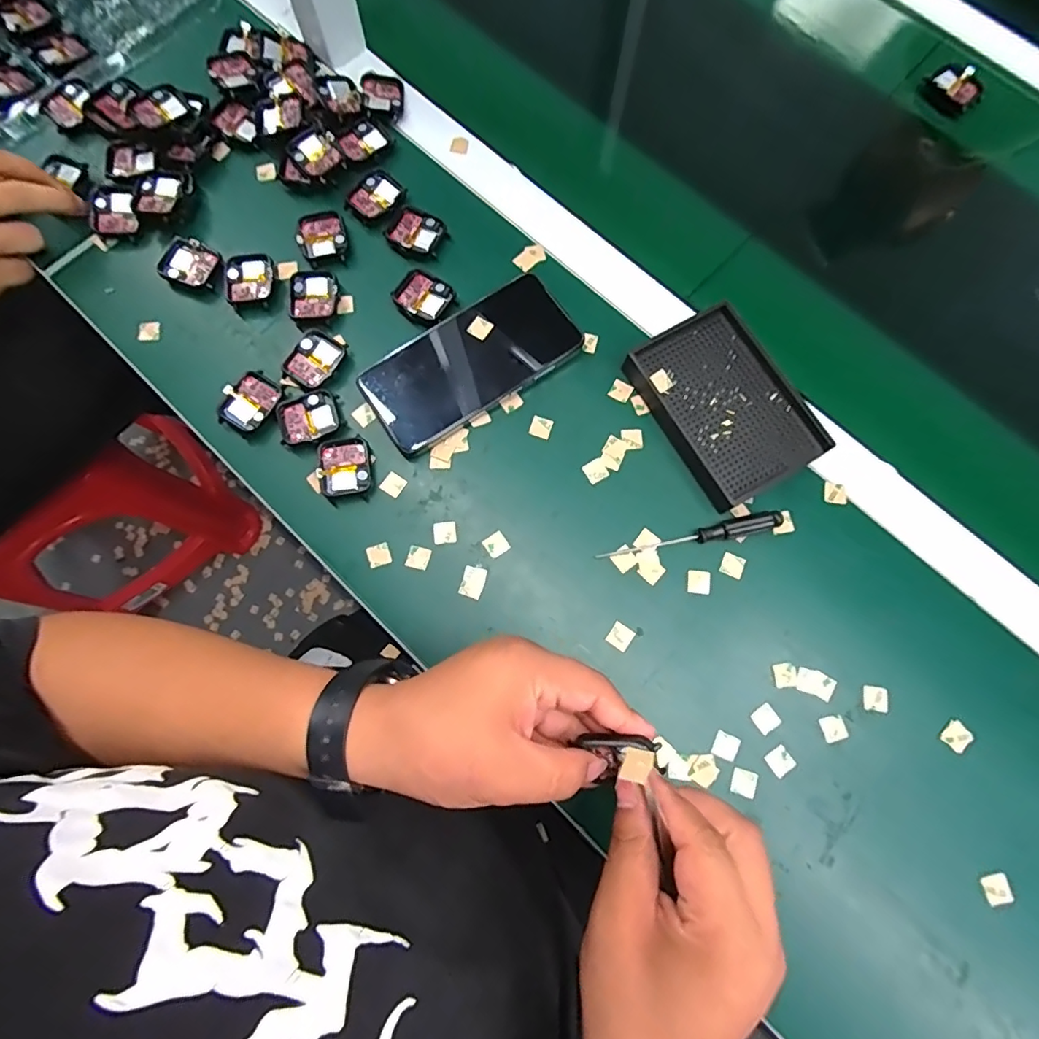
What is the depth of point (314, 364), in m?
0.399
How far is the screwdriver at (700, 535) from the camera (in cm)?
37.4
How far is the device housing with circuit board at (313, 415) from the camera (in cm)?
39.1
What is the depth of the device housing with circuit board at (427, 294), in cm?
41.6
